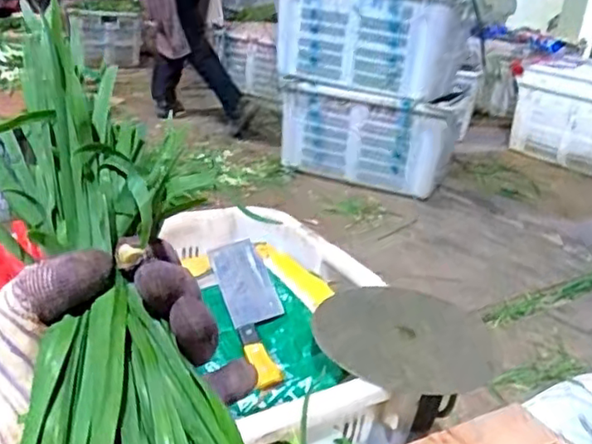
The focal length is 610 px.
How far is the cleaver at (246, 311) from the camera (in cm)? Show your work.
Endpoints: (228, 244), (282, 381)
True size ~ 19.0 cm
Size in the image = sqrt((282 - 228)**2 + (381 - 244)**2) = 147 px
Depth = focal length * true size / size in the image = 610 * 19.0 / 147 = 78.8 cm
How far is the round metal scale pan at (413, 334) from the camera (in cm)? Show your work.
Endpoints: (311, 327), (494, 353)
True size ~ 21.4 cm
Size in the image = sqrt((494 - 311)**2 + (353 - 327)**2) = 185 px
Depth = focal length * true size / size in the image = 610 * 21.4 / 185 = 70.6 cm
